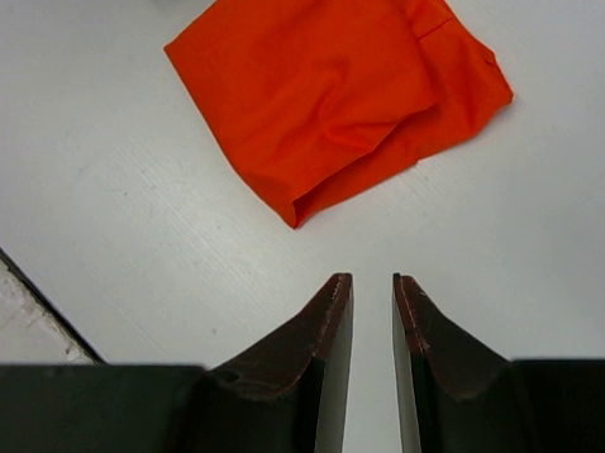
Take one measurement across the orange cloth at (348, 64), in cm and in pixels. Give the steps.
Physical span: about 22.2 cm
Opposite edges: (222, 148), (443, 2)
Apparent span = sqrt((443 - 222)^2 + (148 - 2)^2) = 265 px
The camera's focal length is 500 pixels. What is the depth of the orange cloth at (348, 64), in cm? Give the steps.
Distance = focal length * physical span / apparent span = 500 * 22.2 / 265 = 41.9 cm
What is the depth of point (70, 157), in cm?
45.5
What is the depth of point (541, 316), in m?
0.420
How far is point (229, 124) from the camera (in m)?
0.414
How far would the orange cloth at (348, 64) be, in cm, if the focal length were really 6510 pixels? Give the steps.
Distance = focal length * physical span / apparent span = 6510 * 22.2 / 265 = 545.4 cm
